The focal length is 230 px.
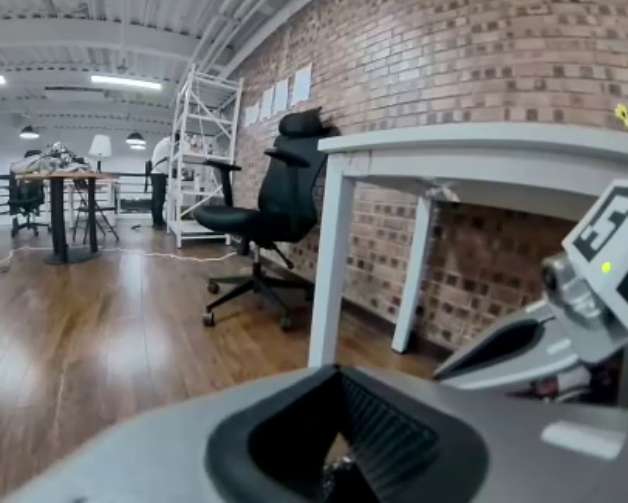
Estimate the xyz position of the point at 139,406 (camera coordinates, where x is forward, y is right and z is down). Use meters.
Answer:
(0.521, -0.510, 0.446)

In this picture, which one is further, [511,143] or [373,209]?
[373,209]

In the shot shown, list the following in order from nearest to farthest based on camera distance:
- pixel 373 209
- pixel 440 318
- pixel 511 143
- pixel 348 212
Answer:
pixel 511 143
pixel 348 212
pixel 440 318
pixel 373 209

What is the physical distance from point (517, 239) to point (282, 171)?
3.948 ft

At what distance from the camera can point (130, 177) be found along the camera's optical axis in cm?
375.5

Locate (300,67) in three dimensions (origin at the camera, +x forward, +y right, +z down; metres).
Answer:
(1.470, -0.112, -1.365)

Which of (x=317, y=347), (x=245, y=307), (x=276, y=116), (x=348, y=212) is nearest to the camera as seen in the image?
(x=348, y=212)

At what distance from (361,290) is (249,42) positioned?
3.019 meters

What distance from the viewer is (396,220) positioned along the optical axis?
3.276ft

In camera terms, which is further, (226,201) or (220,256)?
(220,256)

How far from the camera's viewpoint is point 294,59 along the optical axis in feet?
5.005

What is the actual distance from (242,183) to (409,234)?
1.875 m

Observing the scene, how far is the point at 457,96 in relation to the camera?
727mm

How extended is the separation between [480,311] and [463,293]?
0.094 metres

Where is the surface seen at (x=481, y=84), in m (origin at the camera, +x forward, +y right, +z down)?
(0.643, 0.623, -0.635)

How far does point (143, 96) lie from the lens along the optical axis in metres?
3.618

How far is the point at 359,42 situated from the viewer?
3.453 feet

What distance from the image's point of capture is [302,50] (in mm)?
1446

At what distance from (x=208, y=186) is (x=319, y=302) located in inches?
110.34

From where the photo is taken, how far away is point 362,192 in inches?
44.65

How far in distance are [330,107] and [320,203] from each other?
1.935 ft

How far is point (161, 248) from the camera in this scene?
7.058 ft

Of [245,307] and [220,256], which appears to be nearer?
[245,307]
